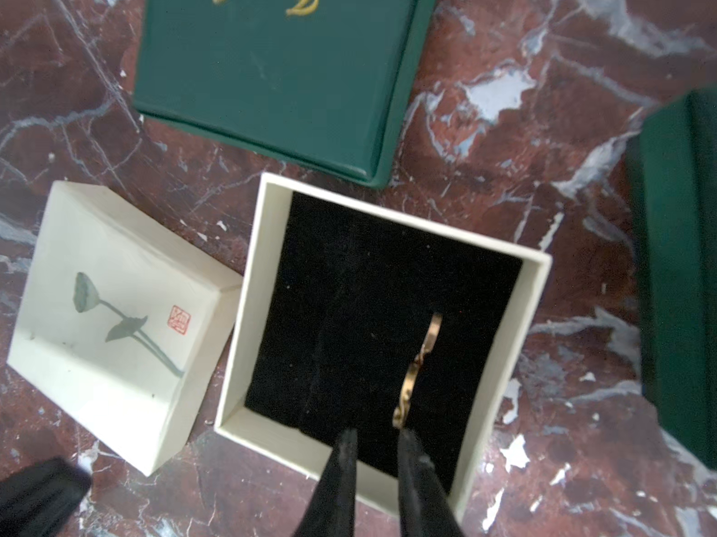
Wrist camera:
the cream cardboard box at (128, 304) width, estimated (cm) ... 9.1
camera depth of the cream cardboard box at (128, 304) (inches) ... 4.9
